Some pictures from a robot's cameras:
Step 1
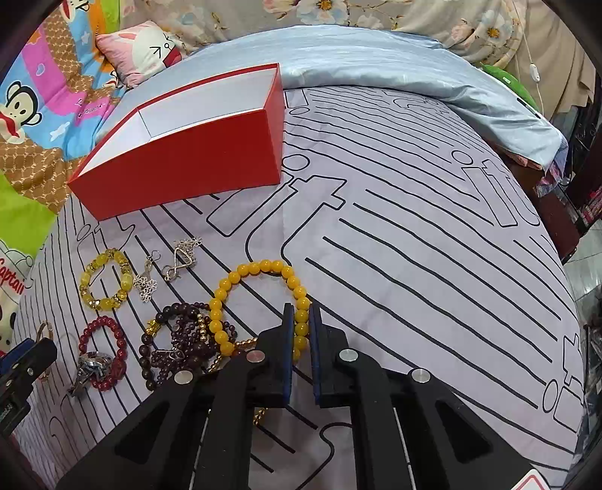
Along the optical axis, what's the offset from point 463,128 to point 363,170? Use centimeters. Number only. -5.2
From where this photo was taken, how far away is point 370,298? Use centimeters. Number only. 12.8
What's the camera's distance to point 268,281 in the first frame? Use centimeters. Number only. 14.1
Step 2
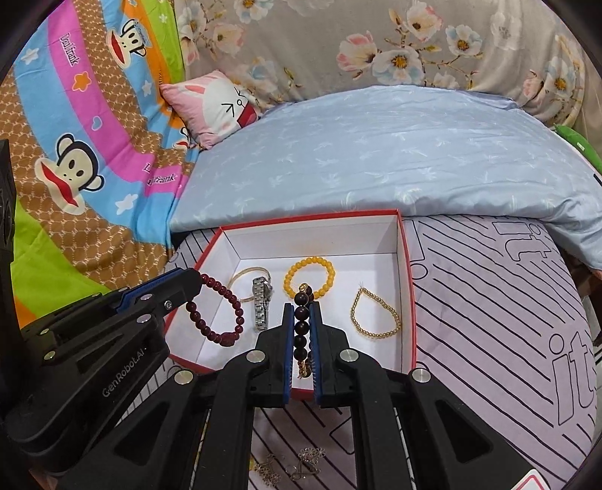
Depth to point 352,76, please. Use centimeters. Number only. 76.4
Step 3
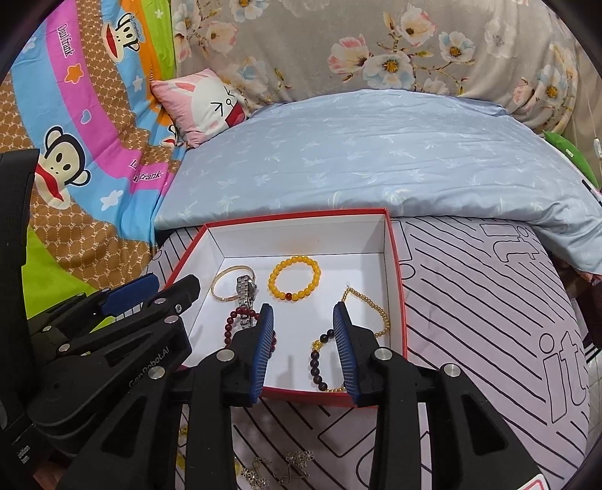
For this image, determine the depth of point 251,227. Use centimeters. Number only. 28.2
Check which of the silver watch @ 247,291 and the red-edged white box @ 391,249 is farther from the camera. silver watch
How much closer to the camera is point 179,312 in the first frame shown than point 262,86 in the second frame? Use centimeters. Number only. 73.6
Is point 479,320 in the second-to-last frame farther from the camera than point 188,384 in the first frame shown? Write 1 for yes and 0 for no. 1
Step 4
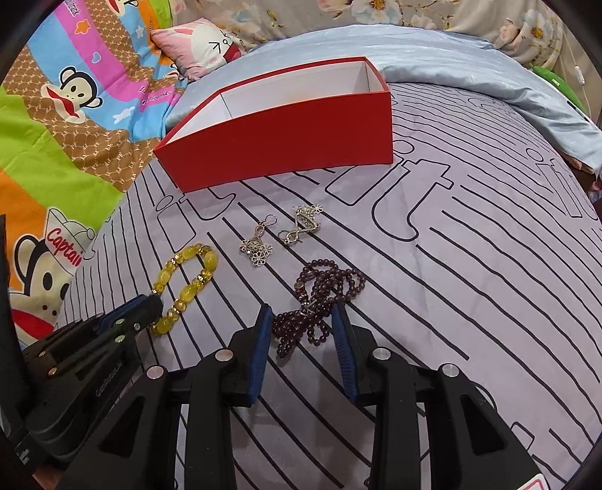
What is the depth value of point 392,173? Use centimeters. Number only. 17.4
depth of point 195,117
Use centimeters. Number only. 24.6
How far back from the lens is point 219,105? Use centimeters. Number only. 29.2
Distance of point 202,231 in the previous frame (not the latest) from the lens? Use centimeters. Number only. 28.6
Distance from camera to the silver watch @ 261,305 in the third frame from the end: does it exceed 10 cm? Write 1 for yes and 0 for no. 1
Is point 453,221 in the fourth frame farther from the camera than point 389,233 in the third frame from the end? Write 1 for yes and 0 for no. 0
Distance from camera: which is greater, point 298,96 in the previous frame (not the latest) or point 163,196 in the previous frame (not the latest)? point 298,96 in the previous frame (not the latest)
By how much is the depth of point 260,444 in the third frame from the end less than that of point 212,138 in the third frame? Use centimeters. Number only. 61.7
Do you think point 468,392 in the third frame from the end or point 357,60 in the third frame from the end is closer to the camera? point 468,392 in the third frame from the end
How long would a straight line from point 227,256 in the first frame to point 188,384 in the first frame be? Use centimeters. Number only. 10.2
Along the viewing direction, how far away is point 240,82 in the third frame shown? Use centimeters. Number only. 83.5
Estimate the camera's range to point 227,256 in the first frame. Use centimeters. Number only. 15.3
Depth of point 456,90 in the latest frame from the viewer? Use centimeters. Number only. 25.3
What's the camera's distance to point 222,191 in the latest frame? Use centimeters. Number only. 21.8
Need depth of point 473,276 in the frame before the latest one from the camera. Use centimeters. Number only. 21.7
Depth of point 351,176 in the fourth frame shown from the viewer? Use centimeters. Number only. 18.2
